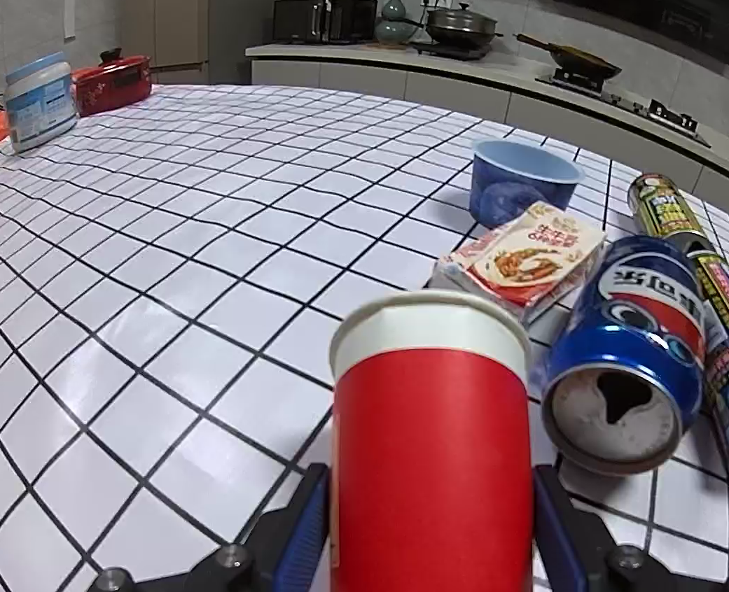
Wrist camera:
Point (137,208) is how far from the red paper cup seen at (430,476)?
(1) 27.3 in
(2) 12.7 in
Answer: 2
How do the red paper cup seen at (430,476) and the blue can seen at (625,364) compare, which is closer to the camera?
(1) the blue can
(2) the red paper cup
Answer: 2
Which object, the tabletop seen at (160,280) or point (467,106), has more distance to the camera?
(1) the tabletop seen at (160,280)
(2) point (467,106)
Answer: 2
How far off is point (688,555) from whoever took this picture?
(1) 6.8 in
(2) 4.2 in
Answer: 2
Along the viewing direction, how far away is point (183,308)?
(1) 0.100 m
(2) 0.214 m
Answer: 2
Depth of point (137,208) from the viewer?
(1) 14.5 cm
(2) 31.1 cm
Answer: 2
